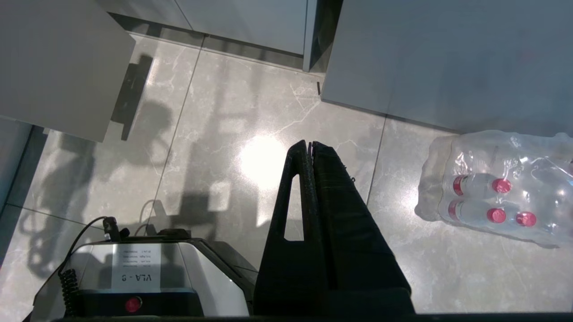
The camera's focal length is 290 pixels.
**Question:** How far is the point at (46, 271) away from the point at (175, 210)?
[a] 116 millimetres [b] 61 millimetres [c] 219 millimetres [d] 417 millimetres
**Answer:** d

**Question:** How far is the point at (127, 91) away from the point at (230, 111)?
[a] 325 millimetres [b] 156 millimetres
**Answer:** a

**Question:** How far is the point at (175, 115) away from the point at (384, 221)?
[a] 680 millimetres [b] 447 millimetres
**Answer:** a

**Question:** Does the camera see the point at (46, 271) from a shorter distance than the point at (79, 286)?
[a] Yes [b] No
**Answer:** b

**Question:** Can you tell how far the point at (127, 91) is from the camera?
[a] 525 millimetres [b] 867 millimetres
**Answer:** b

